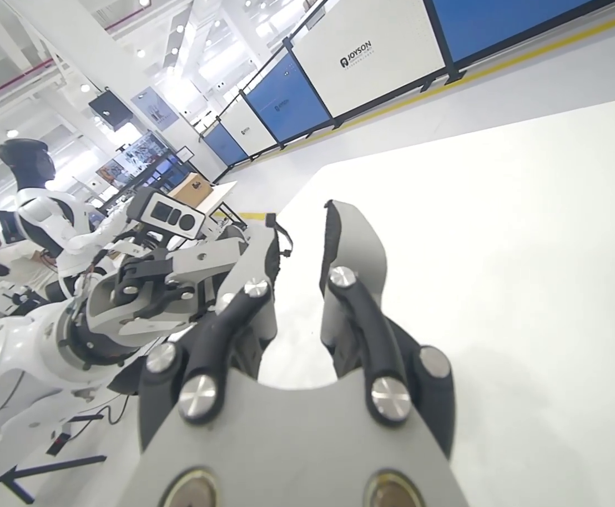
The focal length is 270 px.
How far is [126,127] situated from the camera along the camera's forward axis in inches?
176.26

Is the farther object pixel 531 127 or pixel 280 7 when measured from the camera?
pixel 280 7

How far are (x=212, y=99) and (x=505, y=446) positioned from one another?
6.05m

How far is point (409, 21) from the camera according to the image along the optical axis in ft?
5.95

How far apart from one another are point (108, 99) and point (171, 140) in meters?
1.20

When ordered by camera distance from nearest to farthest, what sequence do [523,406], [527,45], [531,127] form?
[523,406], [531,127], [527,45]

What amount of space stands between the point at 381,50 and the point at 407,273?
2639mm

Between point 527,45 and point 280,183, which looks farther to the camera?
point 280,183

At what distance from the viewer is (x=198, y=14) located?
434.3cm

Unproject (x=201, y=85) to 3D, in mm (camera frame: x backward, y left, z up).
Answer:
(-4781, 2188, 3536)

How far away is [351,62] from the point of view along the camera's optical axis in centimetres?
229.3

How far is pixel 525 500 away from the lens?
0.513 feet

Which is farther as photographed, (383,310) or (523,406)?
(383,310)

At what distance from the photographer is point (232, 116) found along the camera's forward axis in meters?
3.80

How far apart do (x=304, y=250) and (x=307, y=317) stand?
143 millimetres

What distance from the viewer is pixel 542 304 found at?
0.20 m

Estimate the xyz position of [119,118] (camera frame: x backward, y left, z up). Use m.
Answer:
(-4.203, 3.416, 2.469)

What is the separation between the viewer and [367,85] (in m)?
2.38

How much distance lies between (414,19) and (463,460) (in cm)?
266.4

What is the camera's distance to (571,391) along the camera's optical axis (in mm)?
169

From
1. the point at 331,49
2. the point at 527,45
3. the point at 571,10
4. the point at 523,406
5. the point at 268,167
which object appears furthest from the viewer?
the point at 268,167

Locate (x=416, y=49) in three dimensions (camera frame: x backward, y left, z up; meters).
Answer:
(-1.942, -0.928, 1.729)

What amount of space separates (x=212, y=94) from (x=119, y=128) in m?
1.88
